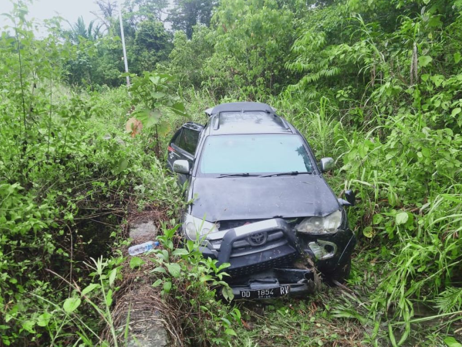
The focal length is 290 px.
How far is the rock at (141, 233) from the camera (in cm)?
329.1
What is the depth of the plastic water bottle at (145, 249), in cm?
242.6
